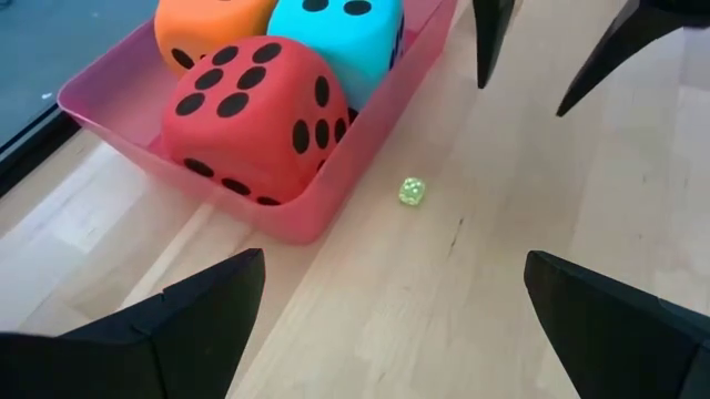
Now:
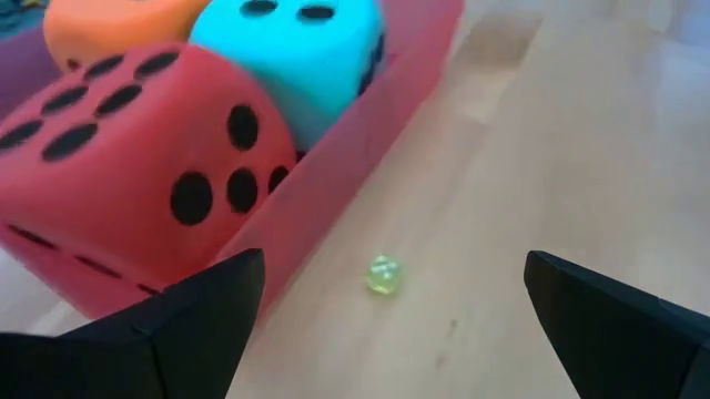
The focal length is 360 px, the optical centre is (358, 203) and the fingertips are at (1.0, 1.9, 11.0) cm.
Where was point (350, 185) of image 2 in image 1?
[384, 129]
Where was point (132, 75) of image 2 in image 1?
[251, 60]
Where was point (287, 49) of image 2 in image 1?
[343, 37]
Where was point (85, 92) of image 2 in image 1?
[222, 73]
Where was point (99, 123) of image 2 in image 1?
[248, 93]
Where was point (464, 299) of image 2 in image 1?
[468, 205]
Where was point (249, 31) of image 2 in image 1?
[312, 22]
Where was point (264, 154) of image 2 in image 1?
[332, 110]
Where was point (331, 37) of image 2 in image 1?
[371, 24]
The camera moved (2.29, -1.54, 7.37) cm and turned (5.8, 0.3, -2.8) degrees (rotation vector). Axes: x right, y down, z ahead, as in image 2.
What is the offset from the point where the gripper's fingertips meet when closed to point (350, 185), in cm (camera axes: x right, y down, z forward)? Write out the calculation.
Same point in image 1: (384, 129)
Lens distortion: small
With the camera's turn undone = (384, 129) rotated by (-5.8, -0.3, 2.8) degrees = (384, 168)
Parallax in x = 384 - 350 = 34 px
Pixels from centre = 384 - 358 = 26 px
Depth = (focal length * move right - pixels from centre * move ahead) / parallax = (360 * 2.29 - 26 * 7.37) / 34 = (824.4 - 191.62) / 34 = 632.78 / 34 = 18.6 cm
Right of the camera = (x - centre x) * depth / focal length = (350 - 358) * 18.6 / 360 = -0.4 cm
Down from the camera = (y - centre y) * depth / focal length = (185 - 203) * 18.6 / 360 = -0.9 cm
Offset = (right, down, depth) - fingertips = (-0.4, -0.9, 18.6) - (1.0, 1.9, 11.0) = (-1.4, -2.8, 7.6) cm
Between the fingers? no
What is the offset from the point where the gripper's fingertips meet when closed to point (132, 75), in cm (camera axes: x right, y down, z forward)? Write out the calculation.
Same point in image 1: (251, 60)
Lens distortion: small
With the camera's turn undone = (251, 60) rotated by (-5.8, -0.3, 2.8) degrees = (259, 96)
Parallax in x = 259 - 132 = 127 px
Pixels from centre = 259 - 358 = -99 px
Depth = (focal length * move right - pixels from centre * move ahead) / parallax = (360 * 2.29 - (-99) * 7.37) / 127 = (824.4 - (-729.63)) / 127 = 1554.03 / 127 = 12.2 cm
Right of the camera = (x - centre x) * depth / focal length = (132 - 358) * 12.2 / 360 = -7.7 cm
Down from the camera = (y - centre y) * depth / focal length = (75 - 203) * 12.2 / 360 = -4.3 cm
Offset = (right, down, depth) - fingertips = (-7.7, -4.3, 12.2) - (1.0, 1.9, 11.0) = (-8.7, -6.2, 1.2) cm
Between the fingers? no
